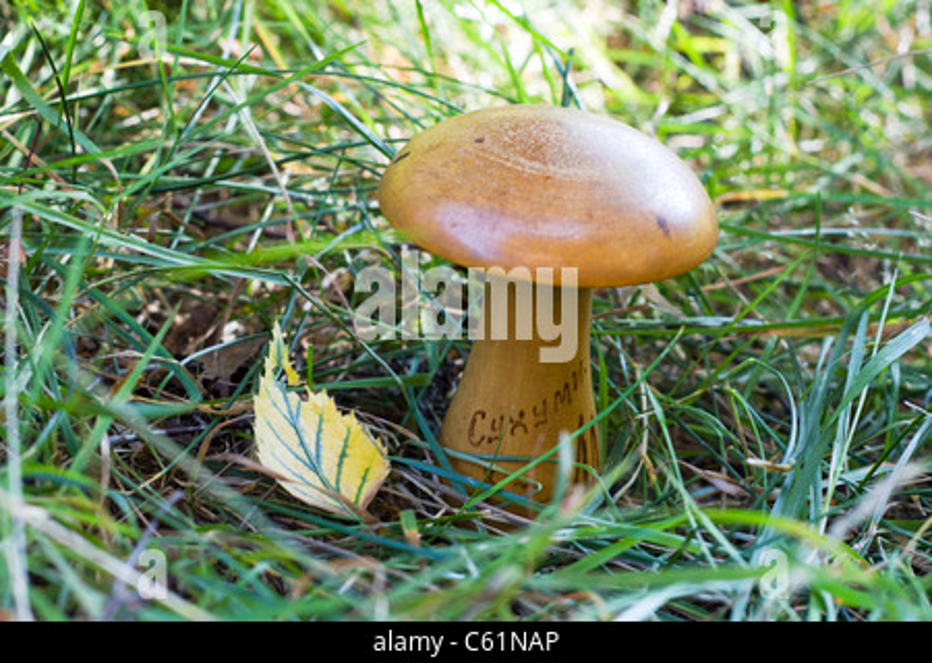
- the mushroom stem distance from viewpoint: 32.4 centimeters
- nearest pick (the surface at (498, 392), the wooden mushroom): The wooden mushroom
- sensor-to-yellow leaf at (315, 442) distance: 29.6 centimeters
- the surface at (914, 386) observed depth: 38.0 centimeters
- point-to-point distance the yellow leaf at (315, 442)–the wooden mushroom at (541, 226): 7.5 centimeters
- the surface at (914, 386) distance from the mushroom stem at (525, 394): 13.4 centimeters
